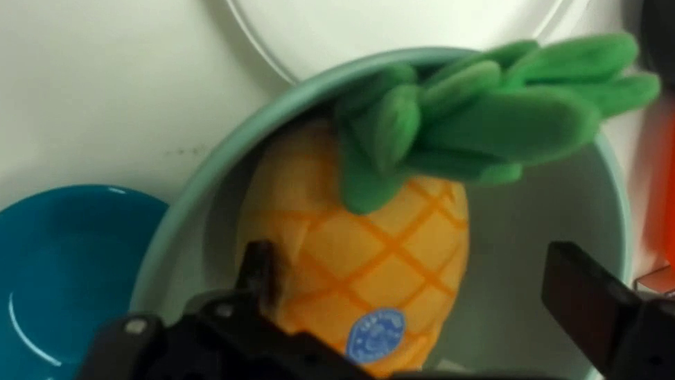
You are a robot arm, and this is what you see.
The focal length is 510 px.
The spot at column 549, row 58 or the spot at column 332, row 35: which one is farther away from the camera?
The spot at column 332, row 35
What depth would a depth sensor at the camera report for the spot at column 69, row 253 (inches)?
Roughly 7.5 in
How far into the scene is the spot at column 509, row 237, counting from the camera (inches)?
Roughly 8.7 in
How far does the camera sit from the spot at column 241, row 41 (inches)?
Roughly 7.8 in
